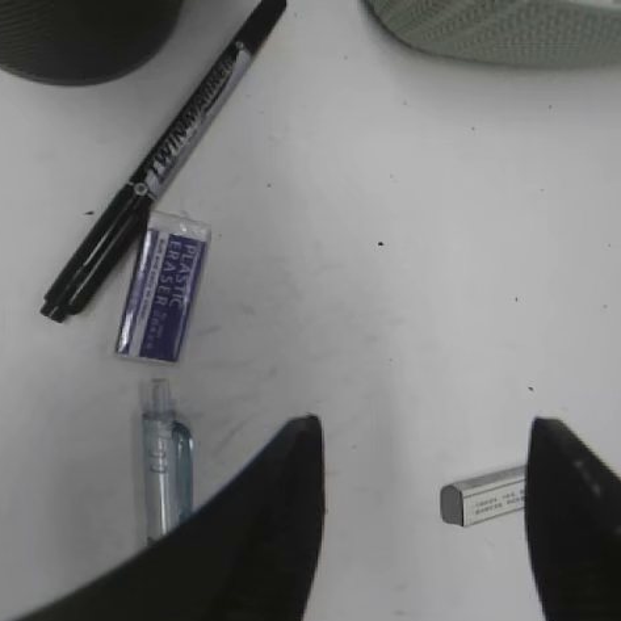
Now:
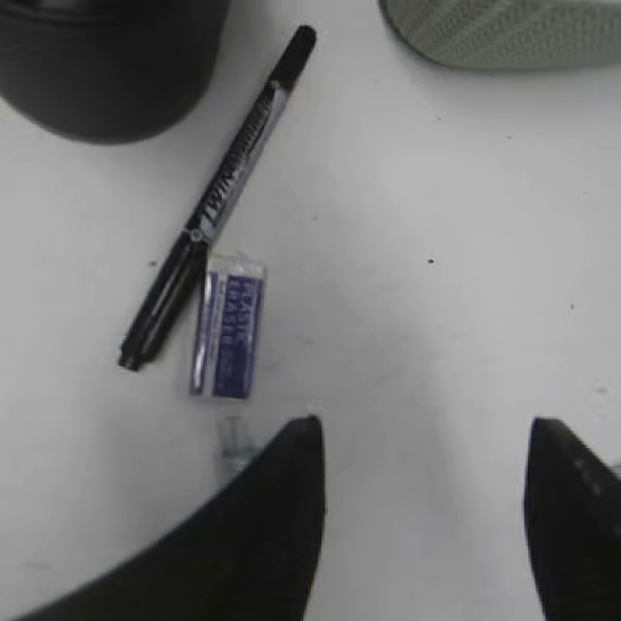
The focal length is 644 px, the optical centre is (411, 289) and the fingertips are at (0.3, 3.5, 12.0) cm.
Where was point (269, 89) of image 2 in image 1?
[233, 49]
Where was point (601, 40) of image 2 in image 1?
[573, 42]
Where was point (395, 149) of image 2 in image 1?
[358, 127]
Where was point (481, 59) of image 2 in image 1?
[453, 46]
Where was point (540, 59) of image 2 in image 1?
[511, 54]
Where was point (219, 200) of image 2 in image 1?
[169, 156]
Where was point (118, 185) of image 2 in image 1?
[62, 129]
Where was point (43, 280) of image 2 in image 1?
out of view
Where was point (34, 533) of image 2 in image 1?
out of view
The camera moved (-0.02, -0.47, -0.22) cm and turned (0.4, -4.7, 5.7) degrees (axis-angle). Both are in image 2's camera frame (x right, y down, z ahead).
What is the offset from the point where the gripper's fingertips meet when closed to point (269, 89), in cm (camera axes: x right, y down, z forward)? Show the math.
Match in image 1: (233, 49)
Lens distortion: small, but there's too little parallax to triangulate reliably
Estimated depth ≈ 24.0 cm
Right of the camera = (x − centre x) × depth / focal length = (269 − 411) × 24.0 / 644 = -5.3 cm
Down from the camera = (y − centre y) × depth / focal length = (89 − 289) × 24.0 / 644 = -7.5 cm
Offset = (right, down, depth) − fingertips = (-5.3, -7.5, 24.0) − (0.3, 3.5, 12.0) = (-5.6, -11.0, 12.0) cm
Between the fingers? no
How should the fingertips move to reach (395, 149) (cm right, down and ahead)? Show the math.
Match in image 1: (358, 127)
Lens distortion: small
Without the rotation = (358, 127) rotated by (-0.4, 4.7, -5.7) degrees = (395, 136)
Parallax in y = 136 − 149 = -13 px
Pixels from centre = 136 − 289 = -153 px
Depth = (focal length × move down − pixels from centre × move ahead) / parallax = (644 × (-0.47) − (-153) × (-0.22)) / (-13) = (-302.68 − 33.66) / (-13) = -336.34 / (-13) = 25.9 cm
Right of the camera = (x − centre x) × depth / focal length = (395 − 411) × 25.9 / 644 = -0.6 cm
Down from the camera = (y − centre y) × depth / focal length = (149 − 289) × 25.9 / 644 = -5.6 cm
Offset = (right, down, depth) − fingertips = (-0.6, -5.6, 25.9) − (0.3, 3.5, 12.0) = (-0.9, -9.1, 13.9) cm
Between the fingers? no
